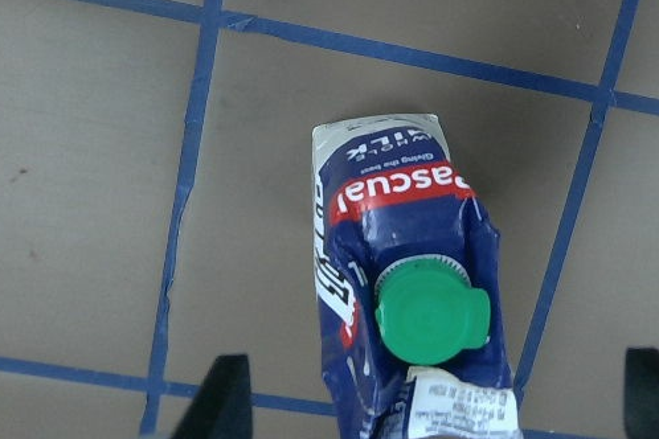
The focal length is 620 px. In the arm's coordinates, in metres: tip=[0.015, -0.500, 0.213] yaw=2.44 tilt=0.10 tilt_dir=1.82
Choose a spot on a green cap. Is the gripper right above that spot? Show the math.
Green cap: at (433, 318)
Going straight down, the gripper lands at: (419, 315)
Gap right in the picture ≈ 0.004 m
Gap up in the picture ≈ 0.000 m
Picture right, in the arm's axes = (cos(yaw), sin(yaw)) = (cos(2.44), sin(2.44)) = (-0.764, 0.645)
Picture up, in the arm's axes = (-sin(yaw), cos(yaw)) = (-0.645, -0.764)
Move = gap right * picture right + gap up * picture up = 0.004 * (-0.764, 0.645) + 0.000 * (-0.645, -0.764) = (-0.003, 0.003) m
New position = tip + move = (0.015, -0.500) + (-0.003, 0.003) = (0.012, -0.497) m
Length of the move = sqrt((-0.003)^2 + 0.003^2) = 0.004 m
Lined up (within 0.02 m)? 0.004 < 0.02, so yes
